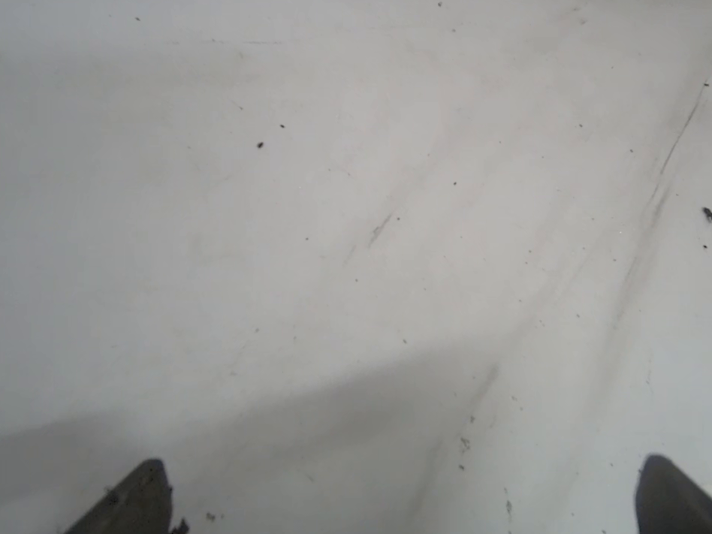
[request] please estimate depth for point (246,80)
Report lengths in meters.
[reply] 0.162
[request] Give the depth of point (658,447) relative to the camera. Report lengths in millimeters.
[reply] 156
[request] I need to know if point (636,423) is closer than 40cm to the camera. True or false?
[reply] True
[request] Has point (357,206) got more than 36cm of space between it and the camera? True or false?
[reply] False
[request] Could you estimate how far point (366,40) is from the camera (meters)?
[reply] 0.182
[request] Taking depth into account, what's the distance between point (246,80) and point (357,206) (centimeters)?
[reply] 5.3
